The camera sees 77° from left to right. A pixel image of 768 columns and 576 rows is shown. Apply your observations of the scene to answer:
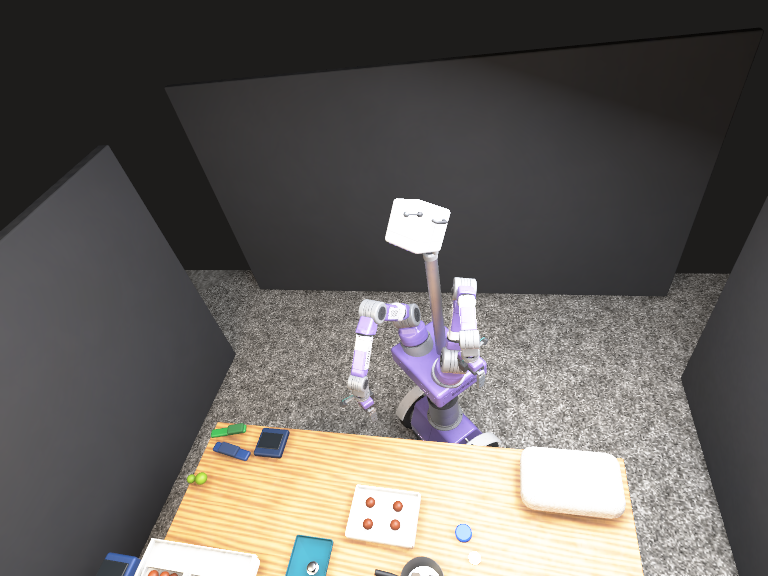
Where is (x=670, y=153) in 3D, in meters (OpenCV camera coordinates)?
(1.626, -0.763, 2.721)

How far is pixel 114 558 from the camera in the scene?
6.320 ft

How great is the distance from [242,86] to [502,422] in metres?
2.600

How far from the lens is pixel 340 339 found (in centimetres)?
368.2

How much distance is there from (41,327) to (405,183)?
2.150 metres

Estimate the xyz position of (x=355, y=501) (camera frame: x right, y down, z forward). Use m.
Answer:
(-0.121, 0.905, 2.031)

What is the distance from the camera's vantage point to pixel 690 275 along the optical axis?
358.7 centimetres

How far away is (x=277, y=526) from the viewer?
2.024m

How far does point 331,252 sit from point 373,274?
14.95 inches

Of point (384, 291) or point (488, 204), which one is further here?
point (384, 291)

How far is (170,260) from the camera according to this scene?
9.756 feet

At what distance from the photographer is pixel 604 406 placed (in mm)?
2961

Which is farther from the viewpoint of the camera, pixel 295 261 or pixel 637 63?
pixel 295 261

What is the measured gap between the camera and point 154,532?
2845 mm

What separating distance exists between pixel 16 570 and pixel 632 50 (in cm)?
369.9

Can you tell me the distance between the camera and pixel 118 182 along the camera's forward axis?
8.398 ft

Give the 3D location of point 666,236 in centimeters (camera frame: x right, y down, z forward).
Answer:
(183.6, -33.5, 311.5)

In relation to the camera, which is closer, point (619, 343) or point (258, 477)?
point (258, 477)

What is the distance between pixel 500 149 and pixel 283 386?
7.137 feet

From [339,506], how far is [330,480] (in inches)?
4.93

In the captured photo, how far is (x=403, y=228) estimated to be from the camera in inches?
65.82

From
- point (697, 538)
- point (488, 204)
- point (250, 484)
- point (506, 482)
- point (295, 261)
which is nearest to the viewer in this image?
point (506, 482)

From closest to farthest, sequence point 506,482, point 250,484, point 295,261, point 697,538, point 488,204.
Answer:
1. point 506,482
2. point 250,484
3. point 697,538
4. point 488,204
5. point 295,261
